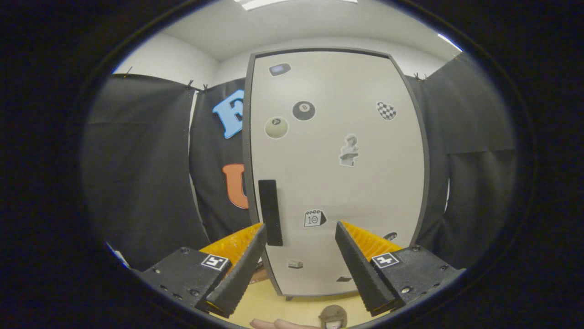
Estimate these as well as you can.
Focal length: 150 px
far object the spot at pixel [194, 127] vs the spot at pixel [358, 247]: The spot at pixel [194, 127].
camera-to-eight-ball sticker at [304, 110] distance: 248 mm.
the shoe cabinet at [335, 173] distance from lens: 250 mm.
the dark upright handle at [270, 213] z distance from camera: 261 mm.
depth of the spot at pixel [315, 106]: 245 mm.
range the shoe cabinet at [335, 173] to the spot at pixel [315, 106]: 142 mm.
